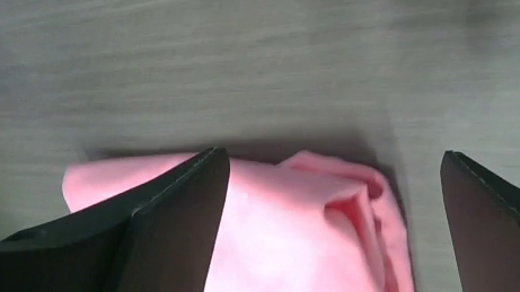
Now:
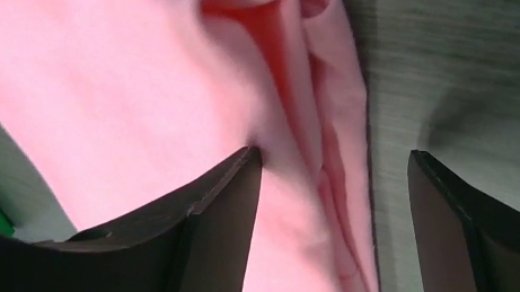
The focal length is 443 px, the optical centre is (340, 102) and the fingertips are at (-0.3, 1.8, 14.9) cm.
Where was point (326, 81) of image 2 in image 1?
[383, 229]
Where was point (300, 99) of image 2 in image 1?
[370, 243]
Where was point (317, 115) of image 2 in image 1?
[380, 251]
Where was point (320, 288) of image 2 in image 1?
out of view
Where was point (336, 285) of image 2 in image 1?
out of view
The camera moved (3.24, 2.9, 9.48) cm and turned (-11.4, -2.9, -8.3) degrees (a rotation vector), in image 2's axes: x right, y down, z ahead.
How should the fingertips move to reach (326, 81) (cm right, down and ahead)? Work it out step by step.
Match in image 1: (383, 229)
Lens distortion: small
Corrected for the turn = (383, 229) rotated by (11.4, 2.9, 8.3) degrees = (392, 145)
Parallax in x = 392 − 326 = 66 px
Pixels from centre = 392 − 340 = 52 px
Depth = (focal length × move right − pixels from centre × move ahead) ÷ parallax = (443 × 3.24 − 52 × 9.48) ÷ 66 = (1435.32 − 492.96) ÷ 66 = 942.36 ÷ 66 = 14.3 cm
Right of the camera = (x − centre x) × depth ÷ focal length = (326 − 340) × 14.3 ÷ 443 = -0.5 cm
Down from the camera = (y − centre y) × depth ÷ focal length = (81 − 102) × 14.3 ÷ 443 = -0.7 cm
From the fingertips = (right, down, depth) − fingertips = (-0.5, -0.7, 14.3) − (-0.3, 1.8, 14.9) = (-0.2, -2.5, -0.6) cm
Between the fingers? no
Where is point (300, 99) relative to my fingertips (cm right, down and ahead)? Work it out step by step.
Match in image 1: (370, 243)
Lens distortion: small
Corrected for the turn = (370, 243) rotated by (11.4, 2.9, 8.3) degrees = (377, 155)
Parallax in x = 377 − 300 = 77 px
Pixels from centre = 377 − 340 = 37 px
Depth = (focal length × move right − pixels from centre × move ahead) ÷ parallax = (443 × 3.24 − 37 × 9.48) ÷ 77 = (1435.32 − 350.76) ÷ 77 = 1084.56 ÷ 77 = 14.1 cm
Right of the camera = (x − centre x) × depth ÷ focal length = (300 − 340) × 14.1 ÷ 443 = -1.3 cm
Down from the camera = (y − centre y) × depth ÷ focal length = (99 − 102) × 14.1 ÷ 443 = -0.1 cm
From the fingertips = (right, down, depth) − fingertips = (-1.3, -0.1, 14.1) − (-0.3, 1.8, 14.9) = (-1.0, -1.9, -0.8) cm
Between the fingers? maybe
